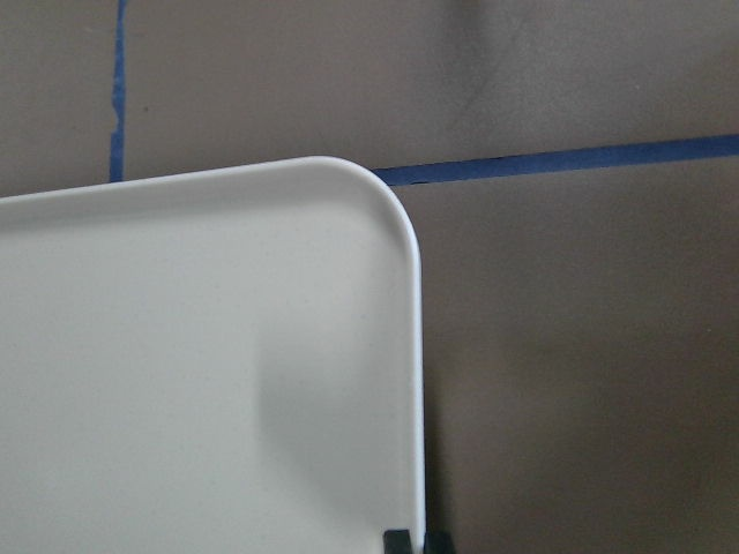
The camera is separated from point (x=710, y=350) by 23.8 centimetres.
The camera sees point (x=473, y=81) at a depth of 27.9 centimetres.
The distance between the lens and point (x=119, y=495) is 22.5 centimetres.
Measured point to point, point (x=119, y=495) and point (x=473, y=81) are 25.8 centimetres apart.
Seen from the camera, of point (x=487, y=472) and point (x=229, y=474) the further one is point (x=487, y=472).
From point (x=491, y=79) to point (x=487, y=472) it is 19.8 centimetres.
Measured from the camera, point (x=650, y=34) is 25.8 centimetres away.
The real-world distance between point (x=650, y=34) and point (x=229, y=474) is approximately 27.8 centimetres.
